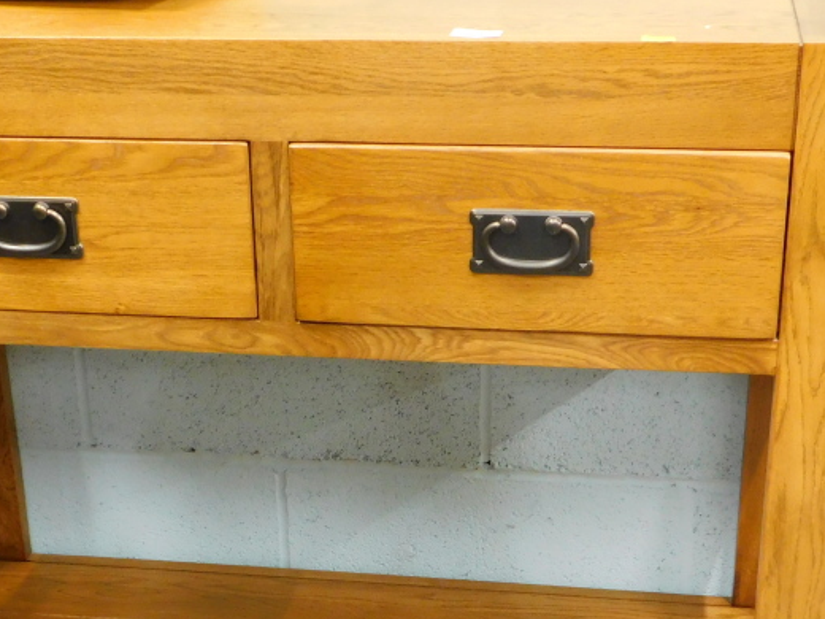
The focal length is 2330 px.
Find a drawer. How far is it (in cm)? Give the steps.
Location: (638, 240)
Opposite edges: (295, 230), (781, 245)
Apparent size = sqrt((781 - 295)**2 + (245 - 230)**2) = 486 px
Actual size ~ 44.4 cm
Distance from the camera = focal length * actual size / apparent size = 2330 * 44.4 / 486 = 212.9 cm
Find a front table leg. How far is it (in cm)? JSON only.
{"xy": [822, 456], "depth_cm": 217.6}
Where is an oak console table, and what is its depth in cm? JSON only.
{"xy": [332, 248], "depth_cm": 217.6}
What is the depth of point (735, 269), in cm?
210.8
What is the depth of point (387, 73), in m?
2.102
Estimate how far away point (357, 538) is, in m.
2.855
